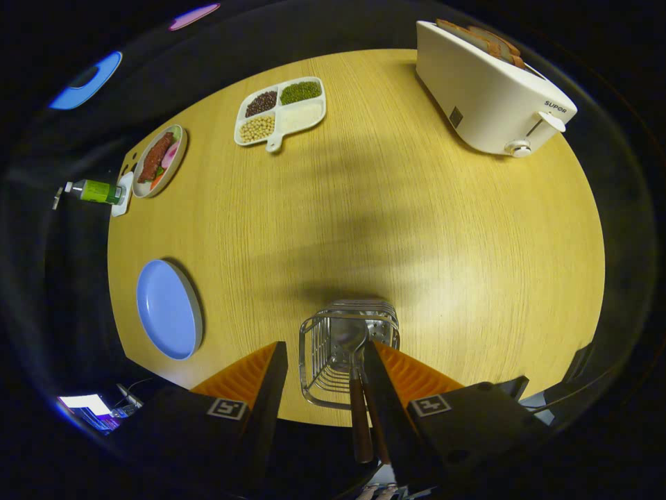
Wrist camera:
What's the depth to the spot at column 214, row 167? 32.8 centimeters
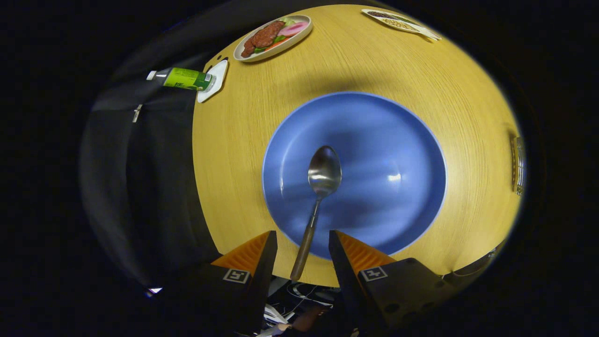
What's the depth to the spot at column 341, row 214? 17.5 centimeters
